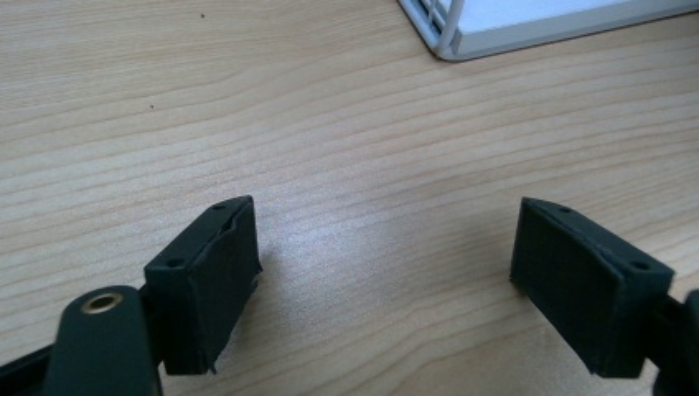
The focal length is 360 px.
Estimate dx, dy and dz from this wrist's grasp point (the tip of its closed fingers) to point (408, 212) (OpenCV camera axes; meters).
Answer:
(0.009, -0.003, 0.001)

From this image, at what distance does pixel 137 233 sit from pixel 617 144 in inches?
6.51

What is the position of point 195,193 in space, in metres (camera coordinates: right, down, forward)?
(-0.051, -0.001, 0.117)

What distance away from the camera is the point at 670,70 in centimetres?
14.5

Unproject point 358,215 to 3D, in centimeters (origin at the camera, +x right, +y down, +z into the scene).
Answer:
(0.3, 0.5, 11.4)

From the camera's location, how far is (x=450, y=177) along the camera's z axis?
0.121 meters

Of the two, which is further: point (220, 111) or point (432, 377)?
point (220, 111)

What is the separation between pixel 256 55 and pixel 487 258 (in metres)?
0.119

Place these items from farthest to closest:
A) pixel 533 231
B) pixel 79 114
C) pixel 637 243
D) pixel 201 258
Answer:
pixel 79 114 > pixel 637 243 > pixel 533 231 > pixel 201 258

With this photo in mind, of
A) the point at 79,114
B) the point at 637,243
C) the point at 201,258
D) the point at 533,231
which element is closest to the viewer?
the point at 201,258

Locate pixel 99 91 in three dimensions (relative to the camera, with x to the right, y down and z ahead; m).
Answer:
(-0.098, -0.042, 0.139)

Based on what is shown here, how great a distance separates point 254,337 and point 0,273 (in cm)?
7.8

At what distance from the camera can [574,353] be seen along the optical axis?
0.310 feet

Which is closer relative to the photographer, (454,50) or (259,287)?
(259,287)

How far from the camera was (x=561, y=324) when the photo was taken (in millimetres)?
76

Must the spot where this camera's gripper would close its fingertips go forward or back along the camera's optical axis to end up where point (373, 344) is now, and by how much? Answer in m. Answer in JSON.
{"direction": "back", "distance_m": 0.018}

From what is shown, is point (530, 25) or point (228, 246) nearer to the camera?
point (228, 246)

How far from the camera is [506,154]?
12.5 centimetres

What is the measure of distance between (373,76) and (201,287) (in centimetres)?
10.9

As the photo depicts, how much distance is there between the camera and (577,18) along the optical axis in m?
0.143

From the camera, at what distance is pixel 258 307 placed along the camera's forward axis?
0.327 ft

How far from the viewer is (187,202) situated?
0.380 ft

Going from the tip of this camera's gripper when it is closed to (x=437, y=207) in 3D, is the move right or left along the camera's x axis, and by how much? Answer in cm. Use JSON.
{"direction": "right", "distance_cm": 1.9}

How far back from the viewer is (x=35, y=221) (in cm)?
11.2

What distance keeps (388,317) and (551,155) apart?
81 millimetres

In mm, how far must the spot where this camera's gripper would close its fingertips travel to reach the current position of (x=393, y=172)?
19

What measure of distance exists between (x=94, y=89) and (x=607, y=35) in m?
0.216
